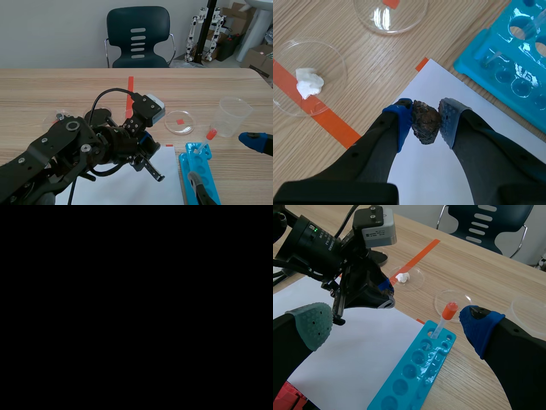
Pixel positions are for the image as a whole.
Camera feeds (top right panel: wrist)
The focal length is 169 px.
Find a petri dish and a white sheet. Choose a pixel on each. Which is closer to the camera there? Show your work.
Petri dish: at (401, 25), depth ≈ 20.4 cm
White sheet: at (431, 179), depth ≈ 17.2 cm
Compare the depths: 17.2 < 20.4
Closer to the camera: white sheet
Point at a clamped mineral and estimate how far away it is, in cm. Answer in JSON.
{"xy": [425, 125], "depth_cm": 13.5}
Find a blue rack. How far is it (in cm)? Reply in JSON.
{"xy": [474, 63], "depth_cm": 17.9}
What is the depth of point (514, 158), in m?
0.071
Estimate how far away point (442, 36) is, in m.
0.202
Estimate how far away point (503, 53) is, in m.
0.129
